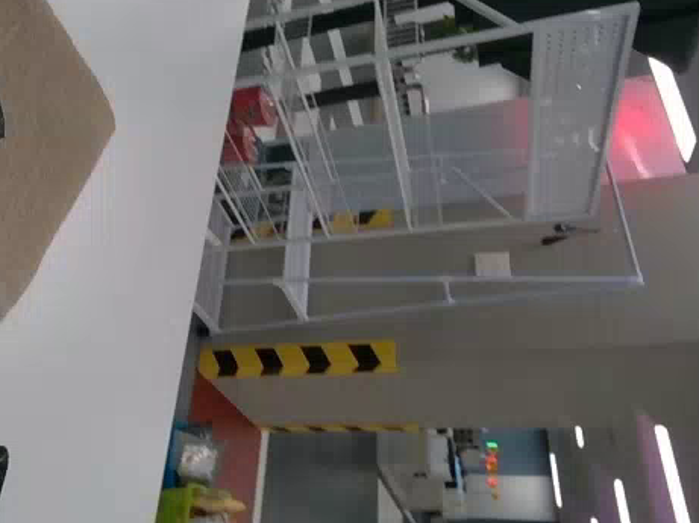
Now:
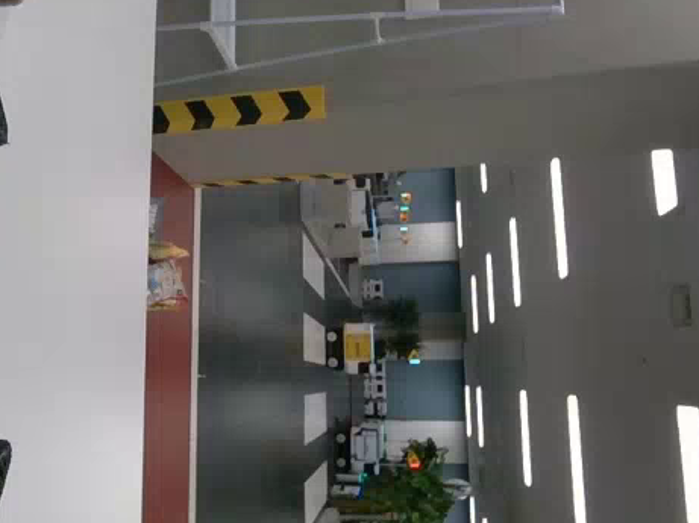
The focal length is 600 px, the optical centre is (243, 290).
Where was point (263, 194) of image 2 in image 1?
[335, 437]
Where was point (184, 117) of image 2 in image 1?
[253, 362]
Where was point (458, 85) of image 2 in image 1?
[536, 348]
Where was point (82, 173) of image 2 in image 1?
[69, 485]
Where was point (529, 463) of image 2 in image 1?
out of view
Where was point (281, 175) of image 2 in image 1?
[352, 424]
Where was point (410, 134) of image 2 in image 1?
[488, 392]
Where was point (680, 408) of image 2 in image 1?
out of view
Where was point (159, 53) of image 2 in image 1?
[235, 302]
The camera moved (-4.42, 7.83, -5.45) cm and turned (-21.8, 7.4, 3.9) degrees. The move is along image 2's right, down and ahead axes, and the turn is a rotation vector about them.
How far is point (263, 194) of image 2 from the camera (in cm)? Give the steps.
In image 1: (335, 437)
Lens distortion: small
Corrected for the turn = (335, 437) rotated by (21.8, -7.4, -3.9) degrees = (257, 201)
Shift in y = 201 - 194 = 7 px, too small to triangulate
Depth by eye ≈ 496.7 cm
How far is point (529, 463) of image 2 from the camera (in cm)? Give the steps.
In image 1: out of view, so can't triangulate
Depth by eye ≈ 759.2 cm
